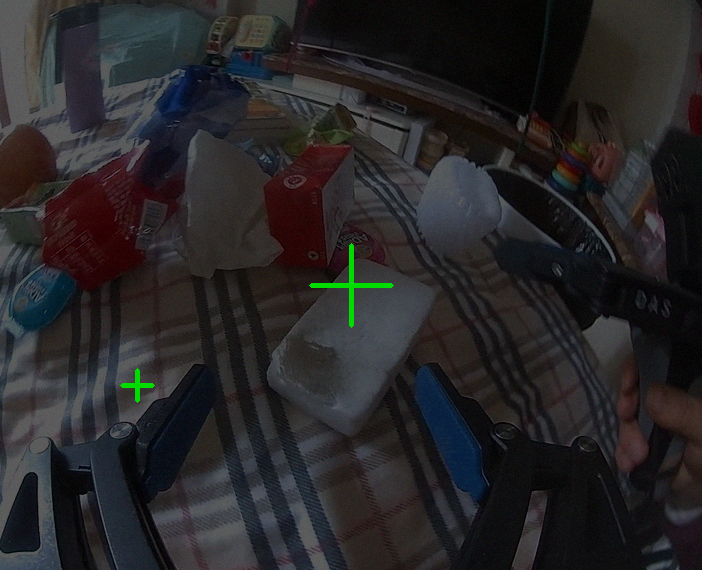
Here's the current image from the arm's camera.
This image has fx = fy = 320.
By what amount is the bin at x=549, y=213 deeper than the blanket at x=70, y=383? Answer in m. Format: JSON {"estimate_m": 0.282}
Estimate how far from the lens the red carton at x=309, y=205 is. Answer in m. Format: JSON {"estimate_m": 0.150}
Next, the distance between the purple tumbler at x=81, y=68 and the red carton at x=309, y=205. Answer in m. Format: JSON {"estimate_m": 0.412}
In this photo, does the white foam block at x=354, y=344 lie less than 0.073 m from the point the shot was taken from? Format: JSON {"estimate": false}
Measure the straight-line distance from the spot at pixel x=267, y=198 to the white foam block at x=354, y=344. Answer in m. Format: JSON {"estimate_m": 0.083}
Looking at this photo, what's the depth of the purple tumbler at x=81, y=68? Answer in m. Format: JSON {"estimate_m": 0.223}
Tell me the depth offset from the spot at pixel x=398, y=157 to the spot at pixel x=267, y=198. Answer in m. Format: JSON {"estimate_m": -0.192}
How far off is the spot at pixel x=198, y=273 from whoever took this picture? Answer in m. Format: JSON {"estimate_m": 0.163}
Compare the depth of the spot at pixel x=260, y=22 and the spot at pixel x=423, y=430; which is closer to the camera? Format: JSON {"estimate": "spot at pixel x=423, y=430"}
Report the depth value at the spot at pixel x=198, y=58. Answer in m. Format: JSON {"estimate_m": 1.229}
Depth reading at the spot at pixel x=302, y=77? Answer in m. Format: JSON {"estimate_m": 1.142}
